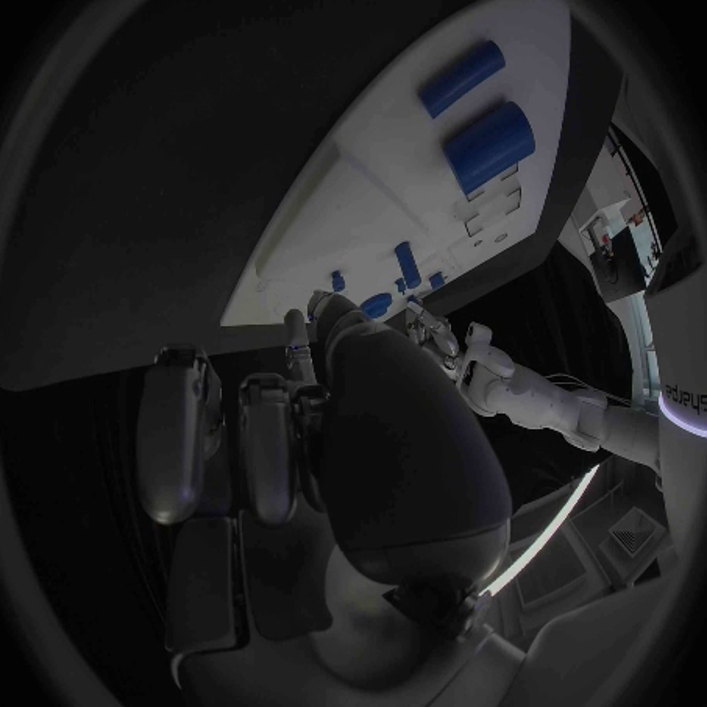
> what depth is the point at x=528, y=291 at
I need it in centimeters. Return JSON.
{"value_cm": 92.6}
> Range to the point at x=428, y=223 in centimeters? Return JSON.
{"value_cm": 20.4}
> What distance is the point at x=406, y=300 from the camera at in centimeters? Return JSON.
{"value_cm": 43.0}
